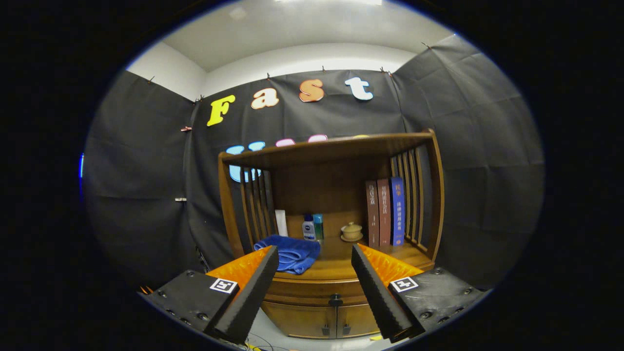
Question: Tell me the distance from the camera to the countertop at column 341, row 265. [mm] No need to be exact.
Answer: 398 mm

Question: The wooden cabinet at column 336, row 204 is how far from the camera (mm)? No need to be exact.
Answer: 671 mm

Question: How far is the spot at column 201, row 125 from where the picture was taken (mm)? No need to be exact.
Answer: 1067 mm

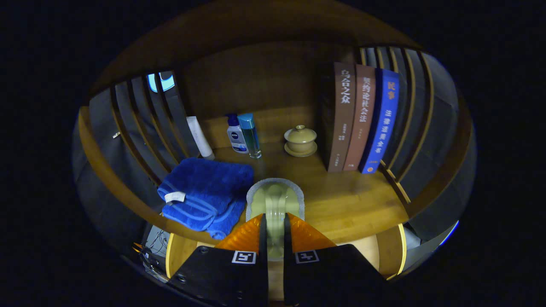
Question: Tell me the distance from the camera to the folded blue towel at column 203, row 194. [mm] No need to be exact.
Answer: 213 mm

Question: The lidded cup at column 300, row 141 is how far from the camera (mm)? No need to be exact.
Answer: 326 mm

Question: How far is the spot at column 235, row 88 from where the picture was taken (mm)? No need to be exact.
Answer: 320 mm

